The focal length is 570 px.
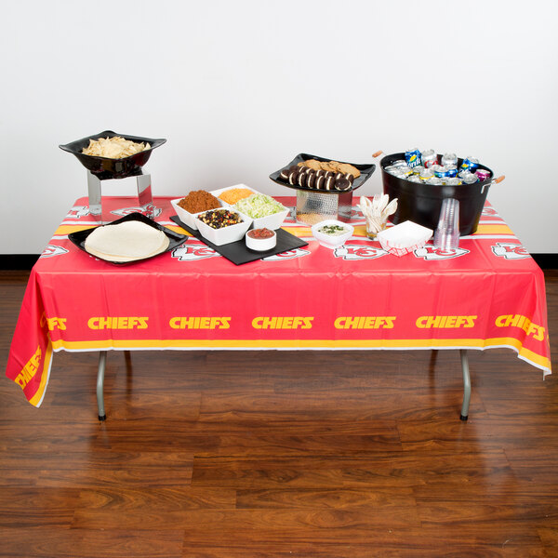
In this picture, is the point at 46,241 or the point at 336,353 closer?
the point at 336,353

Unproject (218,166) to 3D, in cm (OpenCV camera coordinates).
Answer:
(-35, -64, 326)

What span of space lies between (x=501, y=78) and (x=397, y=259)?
5.13 ft

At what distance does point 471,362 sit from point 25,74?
8.90 feet

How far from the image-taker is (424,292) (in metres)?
2.08

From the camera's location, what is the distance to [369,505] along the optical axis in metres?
2.02

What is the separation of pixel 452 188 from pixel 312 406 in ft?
3.53

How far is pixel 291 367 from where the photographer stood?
107 inches

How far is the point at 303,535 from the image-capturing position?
1921 millimetres

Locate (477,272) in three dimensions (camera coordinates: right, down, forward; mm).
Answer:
(711, -22, 2051)

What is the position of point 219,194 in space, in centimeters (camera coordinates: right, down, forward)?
(-26, -36, 248)

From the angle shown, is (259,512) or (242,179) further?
(242,179)

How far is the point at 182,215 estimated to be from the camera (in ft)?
7.76

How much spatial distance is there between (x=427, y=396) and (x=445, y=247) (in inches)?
28.5

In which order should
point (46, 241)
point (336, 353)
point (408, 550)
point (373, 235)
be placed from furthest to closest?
point (46, 241)
point (336, 353)
point (373, 235)
point (408, 550)

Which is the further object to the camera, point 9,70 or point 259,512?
point 9,70

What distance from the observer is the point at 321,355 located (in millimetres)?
2803

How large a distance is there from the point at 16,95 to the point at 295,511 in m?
2.55

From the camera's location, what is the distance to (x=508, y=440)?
7.57ft

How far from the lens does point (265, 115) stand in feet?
10.3

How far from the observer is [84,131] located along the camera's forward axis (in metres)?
3.15

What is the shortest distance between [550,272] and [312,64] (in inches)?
75.8

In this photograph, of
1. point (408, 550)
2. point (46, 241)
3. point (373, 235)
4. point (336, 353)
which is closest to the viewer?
point (408, 550)
